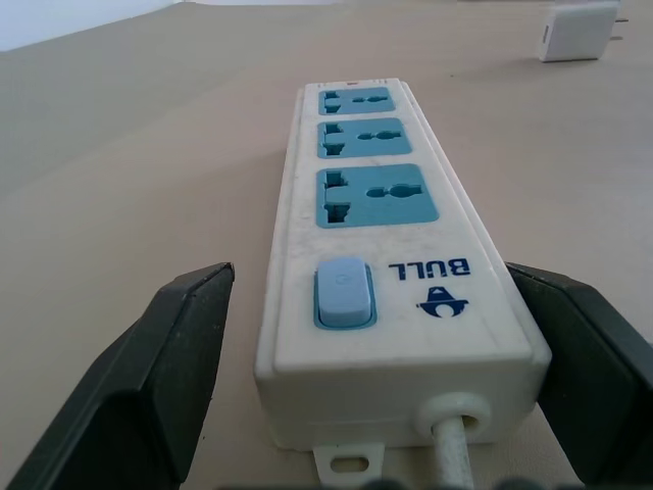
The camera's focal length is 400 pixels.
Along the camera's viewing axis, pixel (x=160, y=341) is 64mm out.
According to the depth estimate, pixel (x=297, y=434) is 87mm from the camera.
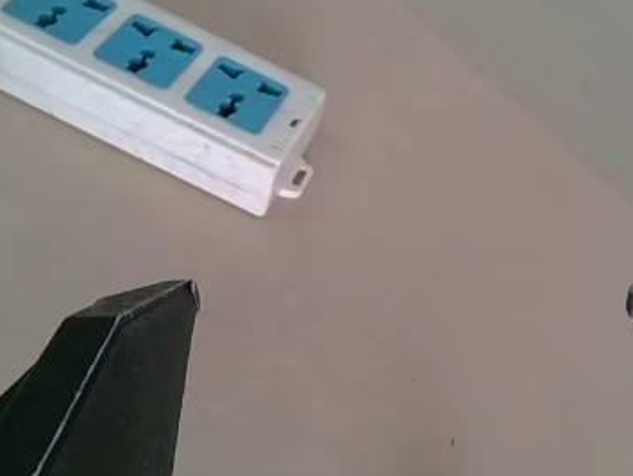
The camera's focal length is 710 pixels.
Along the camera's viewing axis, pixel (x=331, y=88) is 352mm out.
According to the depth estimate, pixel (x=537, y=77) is 407mm from the camera.
